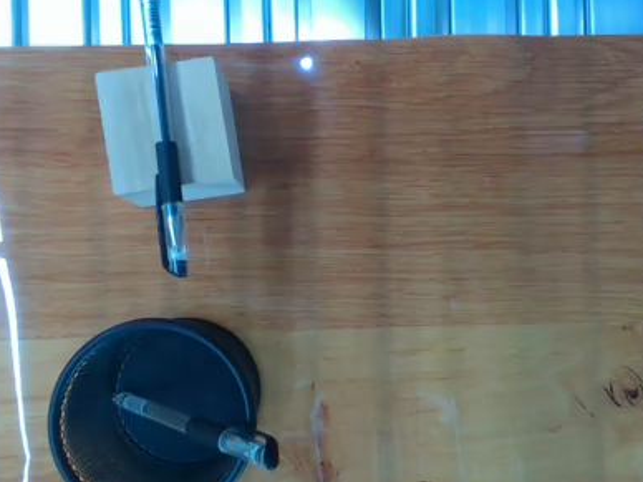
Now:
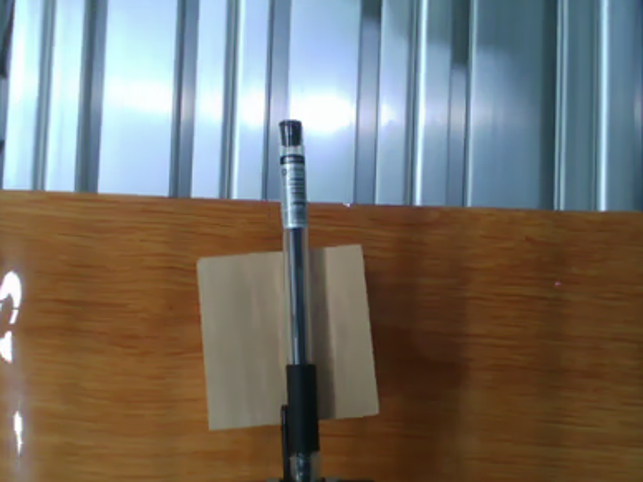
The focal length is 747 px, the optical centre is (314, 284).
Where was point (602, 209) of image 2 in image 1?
[413, 37]
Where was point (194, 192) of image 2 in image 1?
[102, 42]
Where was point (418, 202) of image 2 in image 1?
[274, 40]
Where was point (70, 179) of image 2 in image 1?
[7, 38]
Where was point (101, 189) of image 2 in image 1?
[32, 43]
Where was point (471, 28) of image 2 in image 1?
out of view
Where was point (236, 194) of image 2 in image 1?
[133, 41]
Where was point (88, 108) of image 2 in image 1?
out of view
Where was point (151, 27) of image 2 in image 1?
out of view
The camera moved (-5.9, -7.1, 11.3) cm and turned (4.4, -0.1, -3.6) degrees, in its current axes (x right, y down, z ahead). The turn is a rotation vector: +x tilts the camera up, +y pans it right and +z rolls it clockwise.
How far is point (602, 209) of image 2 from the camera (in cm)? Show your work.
In image 1: (413, 37)
Lens distortion: small
Without the rotation = (413, 37) rotated by (-4.4, 0.1, 3.6) degrees = (425, 106)
Disparity in x = 425 - 602 = -177 px
Pixels from centre = 425 - 314 = 111 px
Depth = (focal length * move right - pixels from centre * move ahead) / disparity = (747 * (-5.9) - 111 * 11.3) / (-177) = (-4407.3 - 1254.3) / (-177) = -5661.6 / (-177) = 32.0 cm
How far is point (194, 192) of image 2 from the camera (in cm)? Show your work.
In image 1: (102, 42)
Lens distortion: small
Without the rotation = (102, 42) rotated by (-4.4, 0.1, 3.6) degrees = (122, 92)
Disparity in y = 92 - 192 = -100 px
Pixels from centre = 92 - 284 = -192 px
Depth = (focal length * move down - pixels from centre * move ahead) / disparity = (747 * (-7.1) - (-192) * 11.3) / (-100) = (-5303.7 - (-2169.6)) / (-100) = -3134.1 / (-100) = 31.3 cm
